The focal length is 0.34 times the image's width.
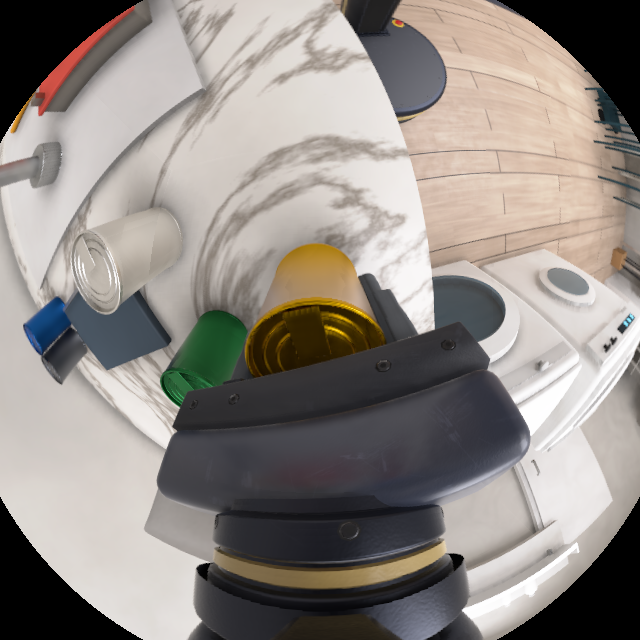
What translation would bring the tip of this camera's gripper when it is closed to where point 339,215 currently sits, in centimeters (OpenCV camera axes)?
(1.5, -6.8, 0.3)

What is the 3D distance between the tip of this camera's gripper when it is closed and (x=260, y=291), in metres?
0.07

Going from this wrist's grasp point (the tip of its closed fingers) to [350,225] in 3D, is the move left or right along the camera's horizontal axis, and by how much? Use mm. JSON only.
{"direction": "right", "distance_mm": 24}

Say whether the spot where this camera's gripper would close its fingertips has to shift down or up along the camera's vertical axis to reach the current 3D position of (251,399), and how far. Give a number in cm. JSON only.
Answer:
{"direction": "down", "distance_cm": 4.0}

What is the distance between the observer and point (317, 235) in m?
0.17

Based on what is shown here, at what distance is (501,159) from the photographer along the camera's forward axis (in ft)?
2.29

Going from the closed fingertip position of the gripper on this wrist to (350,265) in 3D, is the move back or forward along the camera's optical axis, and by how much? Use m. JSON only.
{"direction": "back", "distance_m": 0.019}

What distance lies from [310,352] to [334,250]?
80 mm

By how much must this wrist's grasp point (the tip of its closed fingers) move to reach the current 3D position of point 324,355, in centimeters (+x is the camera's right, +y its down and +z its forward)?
(0.2, 2.8, -6.5)

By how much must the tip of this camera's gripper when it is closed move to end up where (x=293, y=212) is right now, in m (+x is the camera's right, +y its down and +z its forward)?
(-0.020, -0.070, 0.001)

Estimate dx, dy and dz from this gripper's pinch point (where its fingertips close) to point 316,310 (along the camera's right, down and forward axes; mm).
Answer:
(-1, 10, -77)

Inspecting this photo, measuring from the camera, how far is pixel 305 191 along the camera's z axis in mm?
148

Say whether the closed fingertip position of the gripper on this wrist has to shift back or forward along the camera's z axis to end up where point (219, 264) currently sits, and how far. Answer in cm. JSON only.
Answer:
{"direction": "forward", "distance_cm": 2.2}

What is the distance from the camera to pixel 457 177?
80.6 centimetres

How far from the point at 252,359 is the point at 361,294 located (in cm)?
5.7

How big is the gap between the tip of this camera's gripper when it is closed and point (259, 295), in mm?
69

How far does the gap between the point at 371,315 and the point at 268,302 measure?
0.142ft

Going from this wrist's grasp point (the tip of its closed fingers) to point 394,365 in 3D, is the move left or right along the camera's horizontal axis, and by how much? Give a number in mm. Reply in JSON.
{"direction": "right", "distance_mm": 21}

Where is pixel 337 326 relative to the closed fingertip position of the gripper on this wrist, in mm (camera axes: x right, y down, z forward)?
(7, 16, -70)

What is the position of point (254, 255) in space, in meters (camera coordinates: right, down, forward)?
(-0.055, -0.054, 0.175)
